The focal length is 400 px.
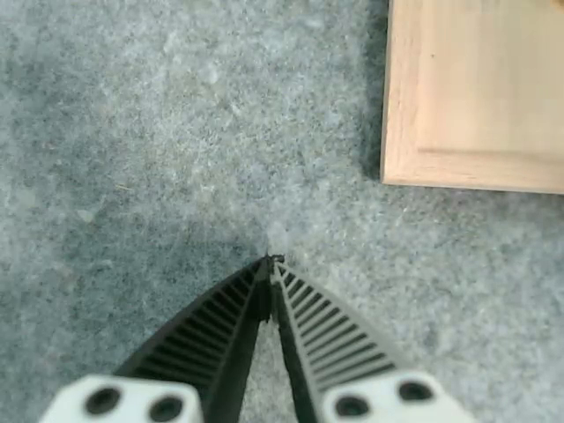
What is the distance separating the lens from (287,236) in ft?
0.448

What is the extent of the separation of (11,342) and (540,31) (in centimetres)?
21.2

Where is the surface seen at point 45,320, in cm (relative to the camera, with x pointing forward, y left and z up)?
(14.2, 8.4, -3.8)

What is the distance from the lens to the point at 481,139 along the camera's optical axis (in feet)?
0.432

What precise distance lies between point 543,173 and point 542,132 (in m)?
0.016

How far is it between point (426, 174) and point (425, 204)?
0.49 inches

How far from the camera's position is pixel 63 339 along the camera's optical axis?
0.141 m

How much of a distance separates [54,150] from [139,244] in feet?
0.158

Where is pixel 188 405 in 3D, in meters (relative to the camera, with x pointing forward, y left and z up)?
(0.068, 0.016, -0.033)

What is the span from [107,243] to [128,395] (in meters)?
0.083

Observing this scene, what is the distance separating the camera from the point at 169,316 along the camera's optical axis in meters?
0.138

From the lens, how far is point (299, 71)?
141mm

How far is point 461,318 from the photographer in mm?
129

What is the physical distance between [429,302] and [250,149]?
7.9 cm

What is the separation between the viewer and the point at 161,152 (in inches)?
5.63

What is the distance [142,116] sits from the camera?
14.5 cm

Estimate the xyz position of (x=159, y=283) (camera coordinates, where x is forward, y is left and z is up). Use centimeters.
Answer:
(13.9, 4.3, -2.5)

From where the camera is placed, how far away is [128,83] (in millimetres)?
146
